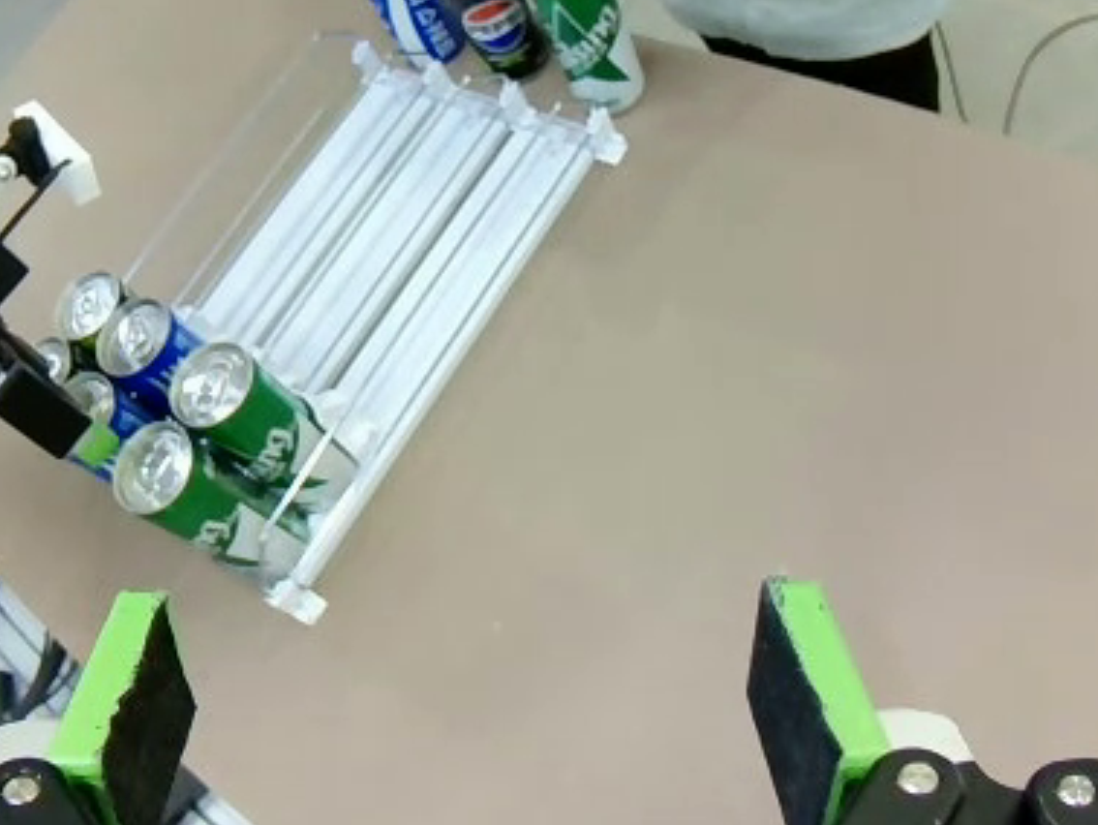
the green can @ x=222, y=393 range from camera: 54 centimeters
the green can @ x=222, y=393 measured width: 5 centimeters
the green can @ x=222, y=393 to the white can rack @ x=384, y=193 straight line: 26 centimeters
